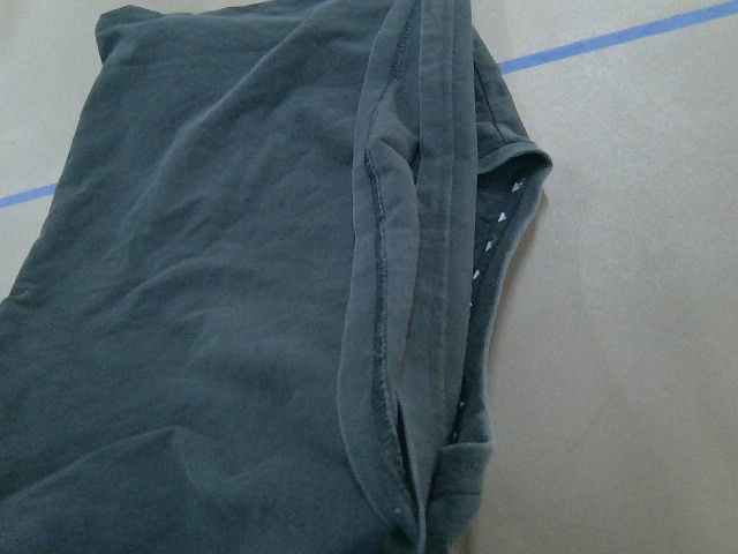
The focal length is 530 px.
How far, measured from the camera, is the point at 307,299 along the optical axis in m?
0.307

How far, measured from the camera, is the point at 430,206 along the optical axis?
294 mm

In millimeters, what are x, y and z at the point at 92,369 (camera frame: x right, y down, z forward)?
(-171, 58, 329)

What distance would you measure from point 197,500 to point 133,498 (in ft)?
0.122

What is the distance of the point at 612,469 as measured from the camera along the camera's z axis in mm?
237

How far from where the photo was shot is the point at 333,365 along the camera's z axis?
0.927ft

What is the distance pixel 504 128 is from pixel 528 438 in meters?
0.177

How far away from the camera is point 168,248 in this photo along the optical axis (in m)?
0.346

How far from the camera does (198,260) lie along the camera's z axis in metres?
0.336

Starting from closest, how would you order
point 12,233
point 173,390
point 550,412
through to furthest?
point 550,412, point 173,390, point 12,233

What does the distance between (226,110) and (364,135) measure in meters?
0.117

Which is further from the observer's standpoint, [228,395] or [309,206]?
[309,206]

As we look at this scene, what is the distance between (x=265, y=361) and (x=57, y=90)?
1.193ft

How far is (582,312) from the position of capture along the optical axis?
26.8 cm

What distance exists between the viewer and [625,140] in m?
0.299

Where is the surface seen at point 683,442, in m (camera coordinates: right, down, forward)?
(0.137, 0.073, 0.233)

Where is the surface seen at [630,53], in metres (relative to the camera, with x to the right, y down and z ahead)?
(0.156, -0.133, 0.320)

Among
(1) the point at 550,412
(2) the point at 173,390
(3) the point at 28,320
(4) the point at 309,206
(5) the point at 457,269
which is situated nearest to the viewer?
(1) the point at 550,412

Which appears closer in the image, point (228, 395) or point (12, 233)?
point (228, 395)

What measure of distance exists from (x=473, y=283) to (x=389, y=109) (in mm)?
122

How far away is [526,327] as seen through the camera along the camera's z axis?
0.273m

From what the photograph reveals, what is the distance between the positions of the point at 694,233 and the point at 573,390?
10.1 cm

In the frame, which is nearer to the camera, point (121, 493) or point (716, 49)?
point (121, 493)
